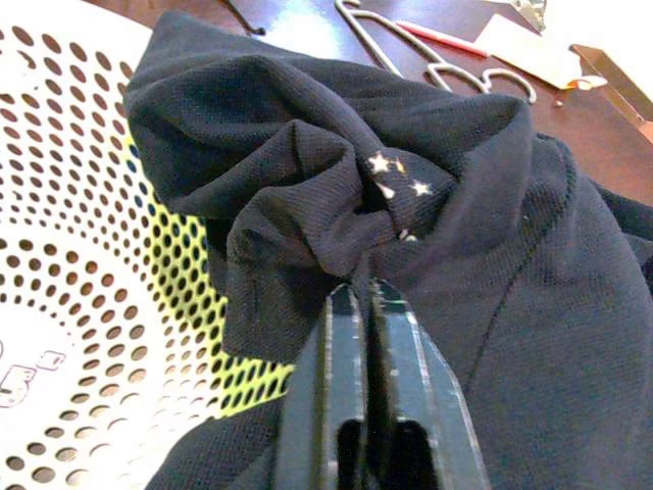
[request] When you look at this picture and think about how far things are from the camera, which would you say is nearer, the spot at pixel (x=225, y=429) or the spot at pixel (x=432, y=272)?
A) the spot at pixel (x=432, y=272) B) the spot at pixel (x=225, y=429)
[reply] B
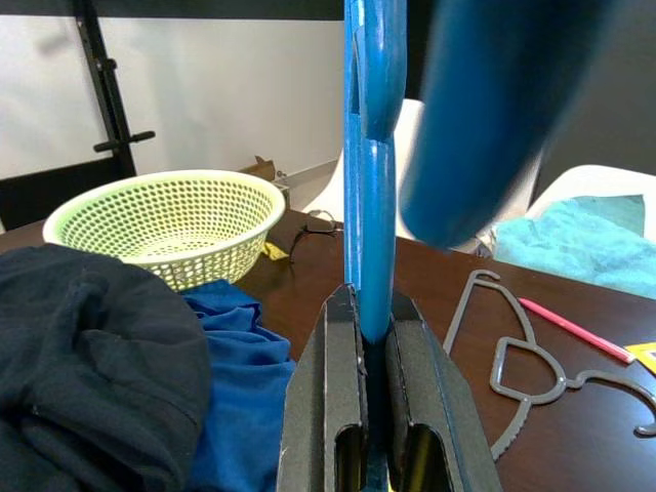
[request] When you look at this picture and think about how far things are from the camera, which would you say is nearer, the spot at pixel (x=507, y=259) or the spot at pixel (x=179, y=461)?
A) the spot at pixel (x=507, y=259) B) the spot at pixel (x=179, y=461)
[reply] B
